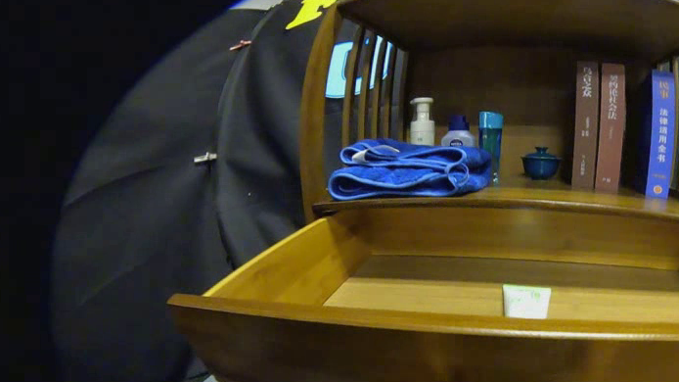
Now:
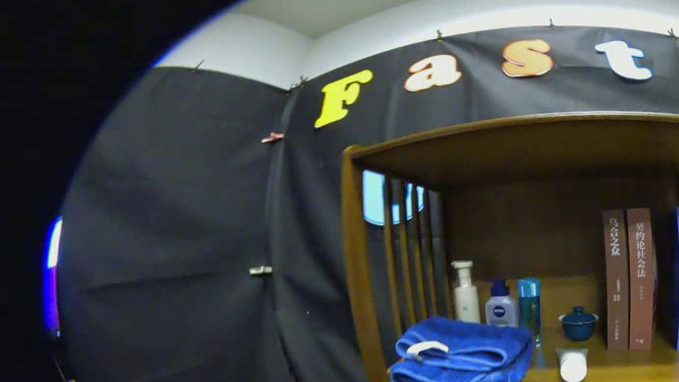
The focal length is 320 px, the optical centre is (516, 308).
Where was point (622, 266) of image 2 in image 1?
[593, 107]
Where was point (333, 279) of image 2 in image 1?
[279, 155]
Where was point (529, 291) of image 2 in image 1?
[491, 123]
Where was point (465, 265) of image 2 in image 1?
[424, 101]
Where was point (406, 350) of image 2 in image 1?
[351, 156]
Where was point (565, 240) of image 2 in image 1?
[531, 93]
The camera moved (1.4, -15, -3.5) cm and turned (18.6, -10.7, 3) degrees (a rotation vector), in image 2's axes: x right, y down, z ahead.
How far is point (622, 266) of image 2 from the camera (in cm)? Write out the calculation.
In image 1: (593, 107)
Lens distortion: too large to triangulate
Estimated depth ≈ 49.9 cm
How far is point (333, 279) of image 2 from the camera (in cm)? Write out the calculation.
In image 1: (279, 155)
Lens distortion: too large to triangulate
Estimated depth ≈ 107.8 cm
